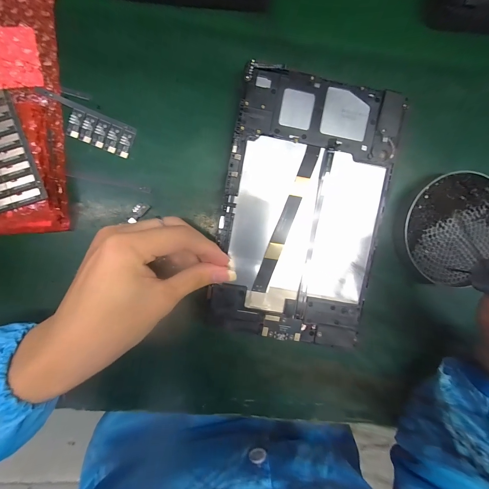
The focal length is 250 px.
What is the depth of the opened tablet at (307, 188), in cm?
23.3
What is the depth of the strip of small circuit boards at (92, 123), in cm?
24.0
